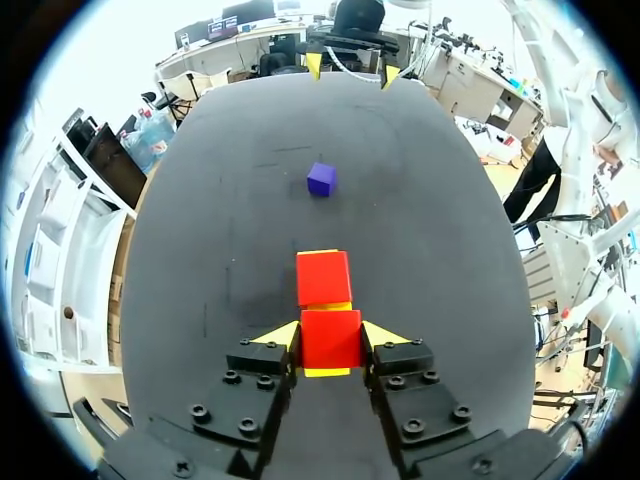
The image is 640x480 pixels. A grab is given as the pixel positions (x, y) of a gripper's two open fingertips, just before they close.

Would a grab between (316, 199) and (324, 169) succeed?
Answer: Yes

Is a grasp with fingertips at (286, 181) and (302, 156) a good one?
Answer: No

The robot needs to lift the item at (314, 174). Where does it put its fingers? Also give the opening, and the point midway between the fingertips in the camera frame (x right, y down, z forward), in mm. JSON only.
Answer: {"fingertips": [[303, 179], [340, 189]], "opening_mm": 54, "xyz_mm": [-11, -84, 283]}

